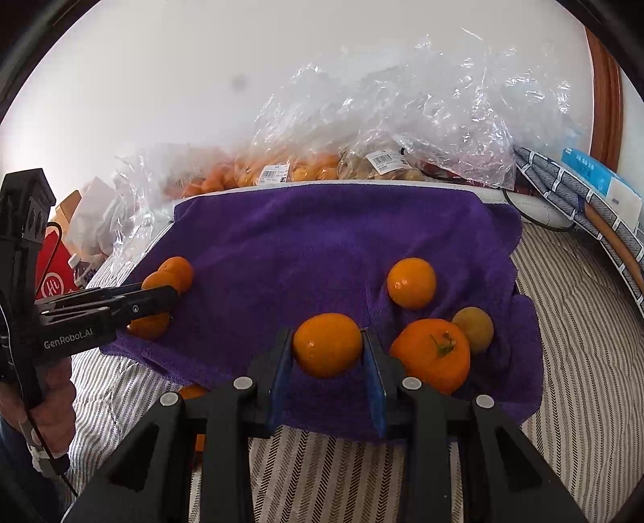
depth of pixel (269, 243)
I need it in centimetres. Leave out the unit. 24.2
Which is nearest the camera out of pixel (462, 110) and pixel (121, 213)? pixel (462, 110)
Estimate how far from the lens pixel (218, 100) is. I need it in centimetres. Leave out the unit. 33.8
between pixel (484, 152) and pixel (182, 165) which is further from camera pixel (182, 165)
